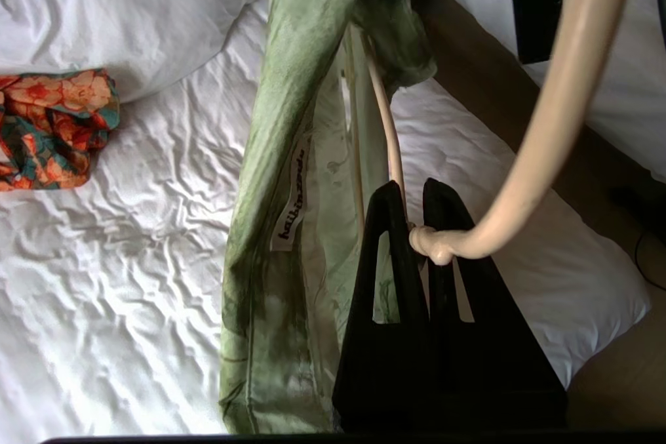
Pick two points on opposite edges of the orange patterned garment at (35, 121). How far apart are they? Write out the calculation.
True size ≈ 22.6 cm
Edge pixels: (34, 74), (38, 188)
Apparent size = √((38 - 34)² + (188 - 74)²) = 114 px
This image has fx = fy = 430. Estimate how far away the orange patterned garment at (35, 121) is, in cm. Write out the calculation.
Distance = focal length × true size / apparent size = 430 × 22.6 / 114 = 85.2 cm
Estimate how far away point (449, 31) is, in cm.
185.4
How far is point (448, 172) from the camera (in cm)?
88.5
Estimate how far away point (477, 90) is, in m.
1.736
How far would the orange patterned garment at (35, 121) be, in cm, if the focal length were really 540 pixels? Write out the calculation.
Distance = focal length × true size / apparent size = 540 × 22.6 / 114 = 107.1 cm
